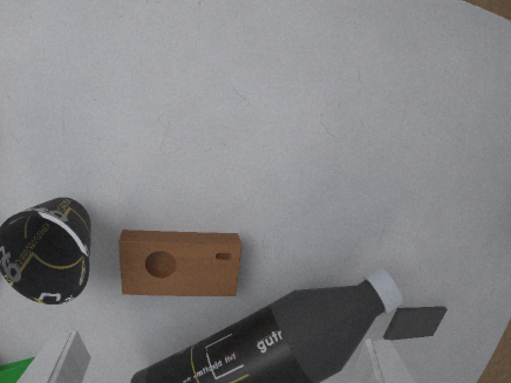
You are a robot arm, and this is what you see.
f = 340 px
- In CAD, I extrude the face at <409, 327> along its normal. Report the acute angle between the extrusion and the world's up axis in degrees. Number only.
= 0
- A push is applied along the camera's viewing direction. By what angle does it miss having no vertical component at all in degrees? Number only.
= 68
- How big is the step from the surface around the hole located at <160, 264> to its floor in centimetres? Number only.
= 1
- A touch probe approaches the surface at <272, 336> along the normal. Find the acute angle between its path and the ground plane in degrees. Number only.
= 24
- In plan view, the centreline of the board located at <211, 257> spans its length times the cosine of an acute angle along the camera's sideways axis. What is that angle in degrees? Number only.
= 7
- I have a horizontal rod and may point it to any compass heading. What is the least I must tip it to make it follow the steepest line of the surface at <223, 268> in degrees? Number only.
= 0
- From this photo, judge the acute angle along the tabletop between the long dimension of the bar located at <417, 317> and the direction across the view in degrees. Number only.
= 13
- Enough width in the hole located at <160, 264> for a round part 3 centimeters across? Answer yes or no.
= no
